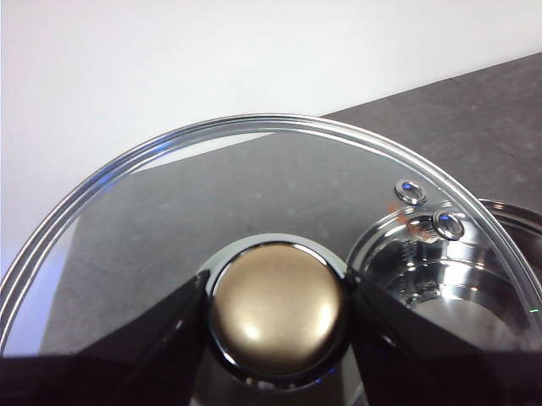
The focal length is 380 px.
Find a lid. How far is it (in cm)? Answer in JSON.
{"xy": [164, 215], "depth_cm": 74.6}
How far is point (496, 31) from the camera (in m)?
0.792
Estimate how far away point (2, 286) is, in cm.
14.7
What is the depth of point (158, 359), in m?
0.084
